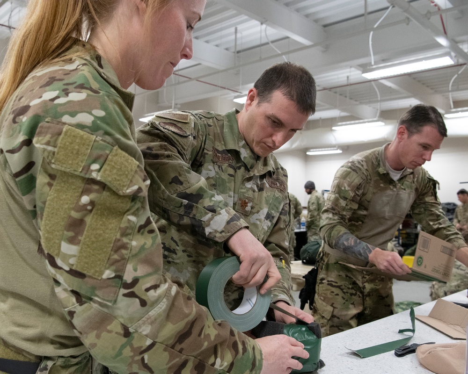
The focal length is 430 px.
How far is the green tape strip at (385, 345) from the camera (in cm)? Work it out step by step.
Edge pixels: (351, 352), (414, 311)
Actual size ~ 27.9 cm
Size in pixels = sqrt((414 - 351)**2 + (352 - 311)**2) = 75 px
Depth = focal length * actual size / size in pixels = 430 * 27.9 / 75 = 160.0 cm
